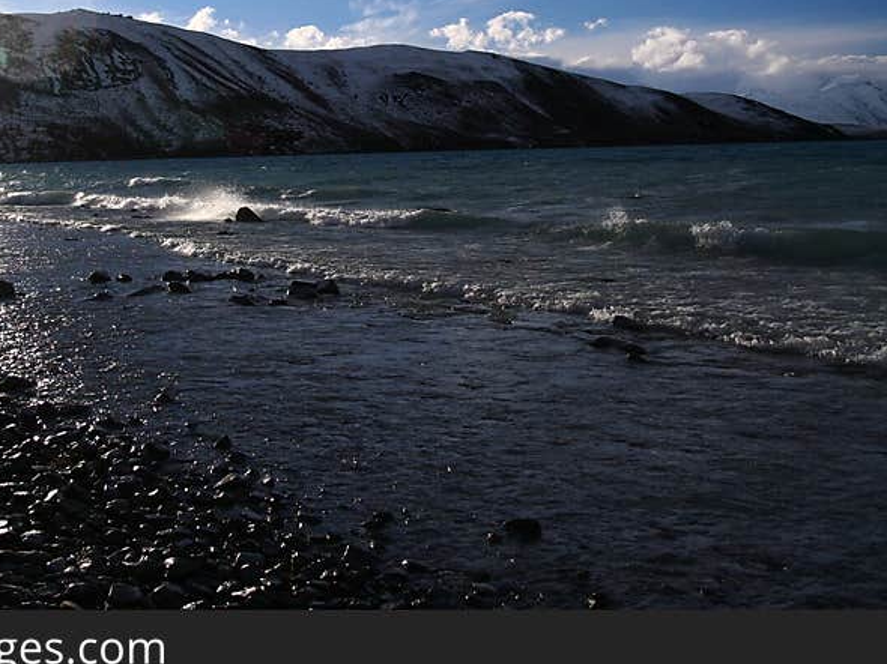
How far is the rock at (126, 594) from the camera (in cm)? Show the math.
Edge pixels: (105, 601), (146, 601)
Real size ≈ 26.9 cm
Size in the image = 146 - 105 = 41 px
Focal length ≈ 800 px
Distance from the camera = focal length · real size / size in the image = 800 · 26.9 / 41 = 524.9 cm
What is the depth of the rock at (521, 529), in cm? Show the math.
Edge pixels: (501, 529), (542, 529)
Real size ≈ 32.6 cm
Size in the image = 542 - 501 = 41 px
Distance from the camera = focal length · real size / size in the image = 800 · 32.6 / 41 = 636.1 cm
